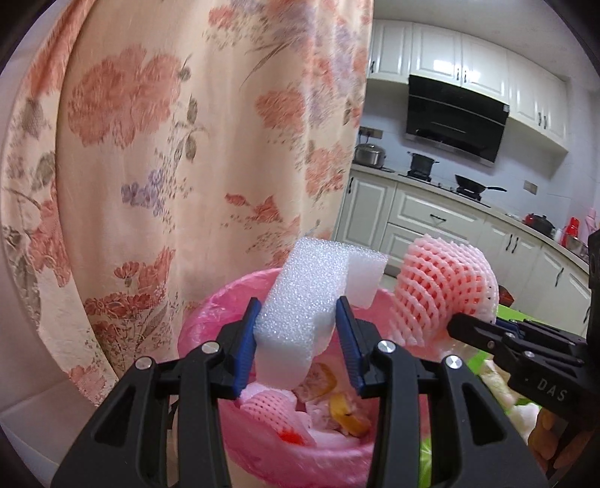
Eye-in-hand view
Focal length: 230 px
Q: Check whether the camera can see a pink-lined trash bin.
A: Yes
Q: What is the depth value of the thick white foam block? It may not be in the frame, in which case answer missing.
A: 12.5 cm
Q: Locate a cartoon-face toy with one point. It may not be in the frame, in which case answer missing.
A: missing
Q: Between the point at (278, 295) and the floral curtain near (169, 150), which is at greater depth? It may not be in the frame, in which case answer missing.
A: The floral curtain near (169, 150)
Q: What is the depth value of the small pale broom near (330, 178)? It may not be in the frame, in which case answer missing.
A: missing
